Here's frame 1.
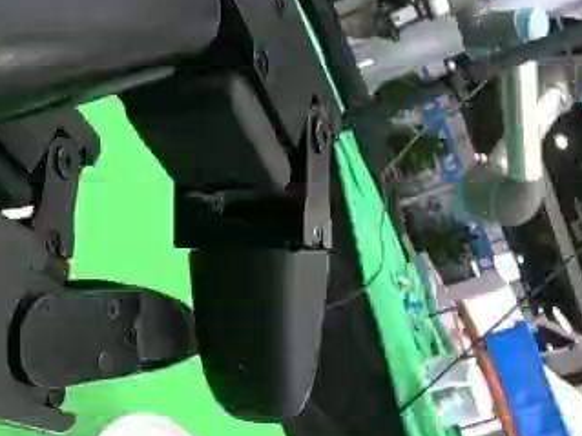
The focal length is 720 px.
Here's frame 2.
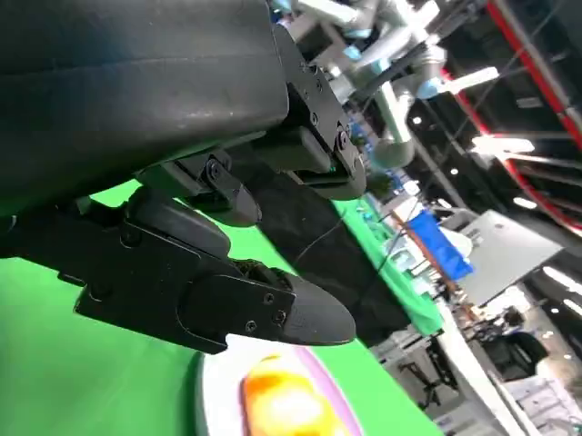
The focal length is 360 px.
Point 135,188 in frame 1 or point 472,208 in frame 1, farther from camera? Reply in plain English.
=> Point 472,208 in frame 1 is farther.
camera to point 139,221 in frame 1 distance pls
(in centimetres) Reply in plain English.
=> About 47 cm from the camera.
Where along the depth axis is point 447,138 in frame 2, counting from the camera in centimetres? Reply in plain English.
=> That's 582 cm.
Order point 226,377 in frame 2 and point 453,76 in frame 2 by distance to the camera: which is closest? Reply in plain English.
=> Point 226,377 in frame 2 is the nearer one.
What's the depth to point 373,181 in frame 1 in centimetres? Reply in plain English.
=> Approximately 124 cm.
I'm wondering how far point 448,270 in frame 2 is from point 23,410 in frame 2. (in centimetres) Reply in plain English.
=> I'd say 112 cm.
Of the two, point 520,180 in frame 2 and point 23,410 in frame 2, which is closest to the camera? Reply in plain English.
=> Point 23,410 in frame 2 is nearer the lens.
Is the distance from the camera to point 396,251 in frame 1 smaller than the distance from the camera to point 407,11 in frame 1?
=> Yes
